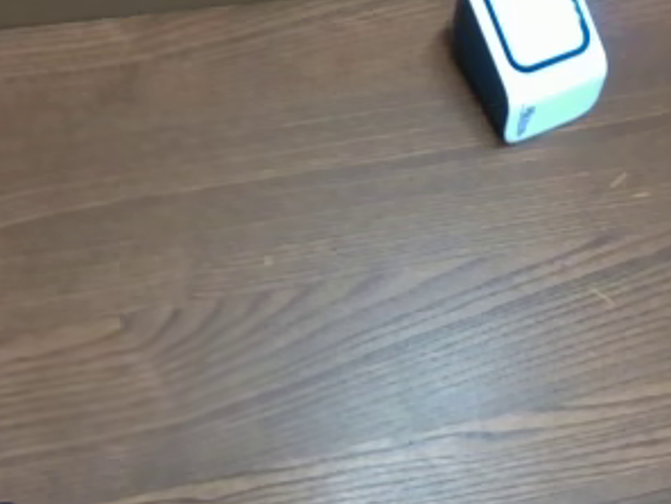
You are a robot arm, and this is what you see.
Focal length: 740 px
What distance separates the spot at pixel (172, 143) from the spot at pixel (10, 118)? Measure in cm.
Approximately 12.4 cm
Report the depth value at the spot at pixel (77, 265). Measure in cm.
Approximately 54.6 cm
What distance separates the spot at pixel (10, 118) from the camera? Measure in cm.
Approximately 59.0 cm
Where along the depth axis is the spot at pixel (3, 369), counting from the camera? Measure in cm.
Approximately 51.7 cm
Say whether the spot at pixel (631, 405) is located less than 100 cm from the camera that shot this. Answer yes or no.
Yes
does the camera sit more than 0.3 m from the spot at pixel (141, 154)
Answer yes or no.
Yes
